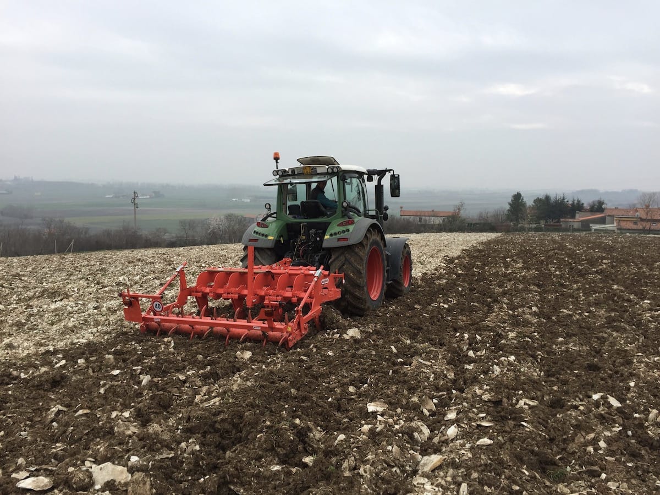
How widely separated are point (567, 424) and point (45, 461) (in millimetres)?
4016

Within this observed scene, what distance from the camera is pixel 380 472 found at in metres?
3.16

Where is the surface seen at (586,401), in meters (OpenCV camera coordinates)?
(2.39, 1.44, 4.29)

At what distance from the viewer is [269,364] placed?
489 cm

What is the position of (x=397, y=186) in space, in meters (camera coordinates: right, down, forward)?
(1.20, -1.08, 8.20)

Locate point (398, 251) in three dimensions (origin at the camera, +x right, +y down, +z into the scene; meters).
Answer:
(1.27, 0.07, 8.51)

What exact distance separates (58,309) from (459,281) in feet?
26.6

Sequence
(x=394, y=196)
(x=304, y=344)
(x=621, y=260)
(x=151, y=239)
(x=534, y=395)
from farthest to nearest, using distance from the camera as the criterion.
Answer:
(x=151, y=239) > (x=621, y=260) > (x=394, y=196) > (x=304, y=344) > (x=534, y=395)

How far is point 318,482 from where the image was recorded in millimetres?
3105

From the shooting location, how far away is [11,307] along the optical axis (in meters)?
8.00

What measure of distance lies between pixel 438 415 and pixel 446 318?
319cm

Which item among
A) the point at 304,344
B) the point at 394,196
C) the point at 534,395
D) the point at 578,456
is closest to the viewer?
the point at 578,456

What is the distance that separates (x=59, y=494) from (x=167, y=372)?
6.10 feet

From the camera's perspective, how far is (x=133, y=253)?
62.0ft

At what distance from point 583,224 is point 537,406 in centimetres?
6899

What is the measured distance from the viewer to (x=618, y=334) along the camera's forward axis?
6.33 m

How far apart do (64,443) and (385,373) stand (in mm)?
2939

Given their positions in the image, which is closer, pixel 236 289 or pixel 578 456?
pixel 578 456

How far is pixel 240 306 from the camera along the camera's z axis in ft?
20.0

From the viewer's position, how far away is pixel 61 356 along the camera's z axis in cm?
530

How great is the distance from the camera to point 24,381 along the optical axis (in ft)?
15.2

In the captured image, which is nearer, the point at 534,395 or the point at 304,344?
the point at 534,395

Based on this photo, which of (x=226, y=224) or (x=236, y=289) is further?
(x=226, y=224)
